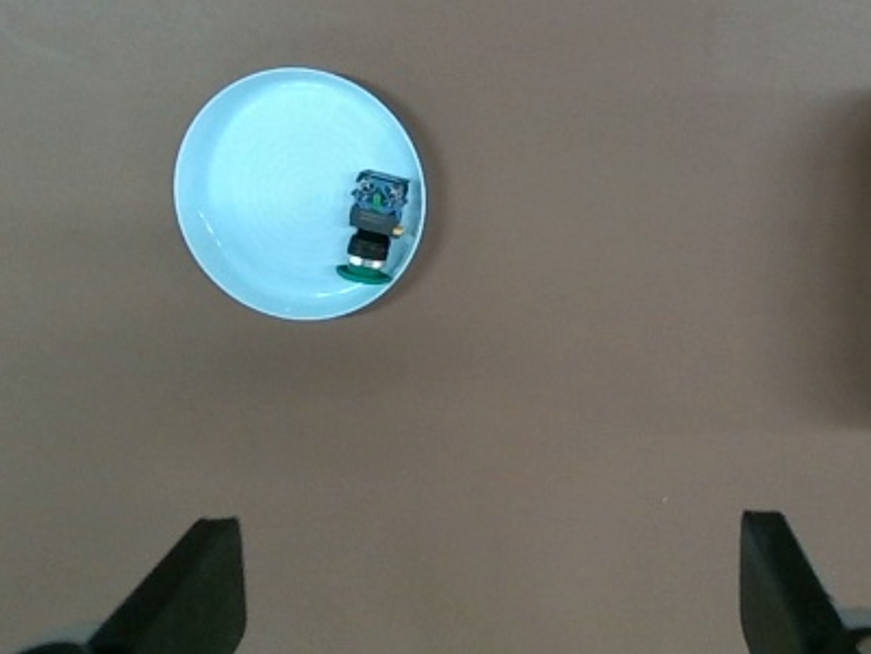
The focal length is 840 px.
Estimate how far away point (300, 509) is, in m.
0.663
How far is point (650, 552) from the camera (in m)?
0.655
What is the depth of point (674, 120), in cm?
60.1
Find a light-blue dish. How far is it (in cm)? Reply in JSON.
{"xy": [259, 181], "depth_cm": 61.8}
